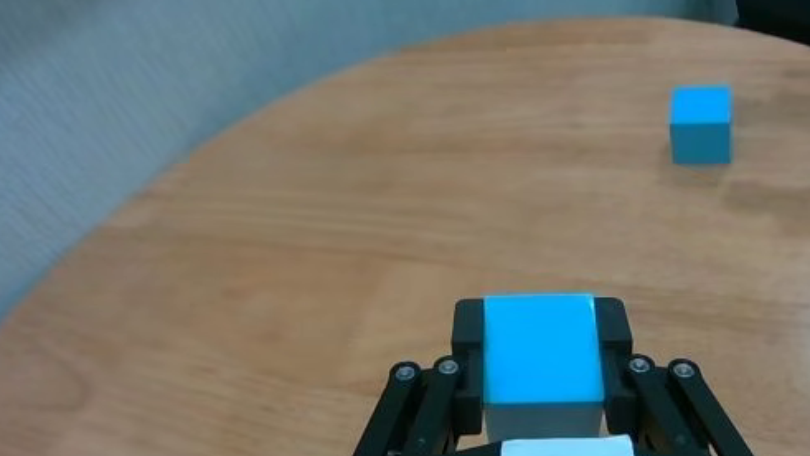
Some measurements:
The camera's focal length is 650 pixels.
What's the depth to the resting blue block @ (x=701, y=111)? No need to be exact. Write numbers in words.
Answer: thirteen inches
Measured side to side, is the resting blue block @ (x=701, y=111) larger than 0.5 inches?
Answer: yes
